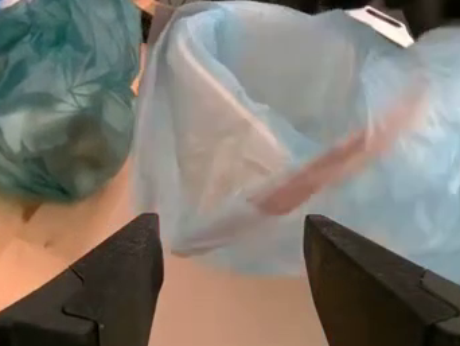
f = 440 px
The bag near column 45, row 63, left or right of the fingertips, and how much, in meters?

Left by 0.144 m

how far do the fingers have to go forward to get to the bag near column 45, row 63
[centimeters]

29.3 cm

